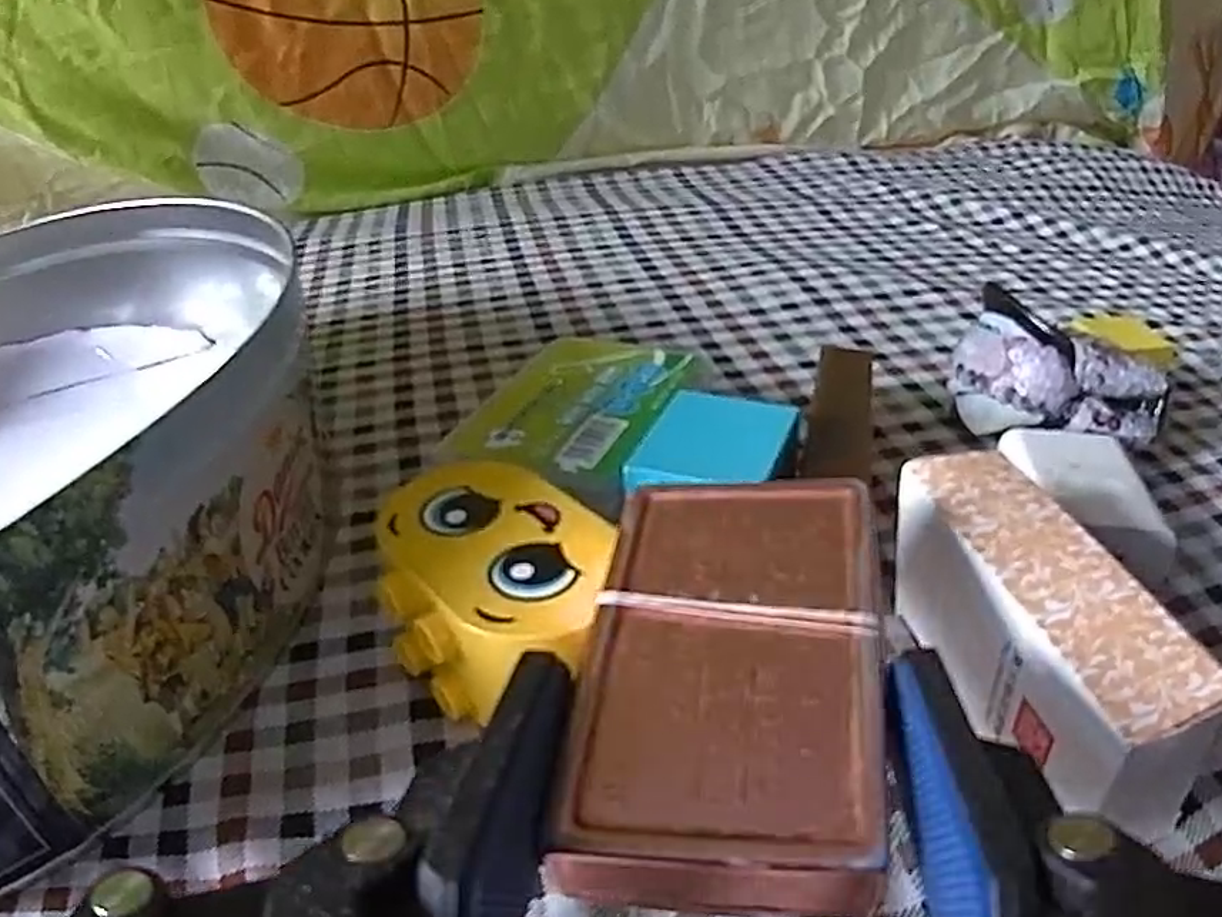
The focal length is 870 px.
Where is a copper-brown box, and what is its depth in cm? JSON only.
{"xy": [725, 755], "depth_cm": 10.2}
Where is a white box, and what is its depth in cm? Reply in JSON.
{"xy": [1065, 663], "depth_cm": 12.7}
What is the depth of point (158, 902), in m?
0.060
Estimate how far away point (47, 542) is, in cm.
11.0
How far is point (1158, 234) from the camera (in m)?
0.478
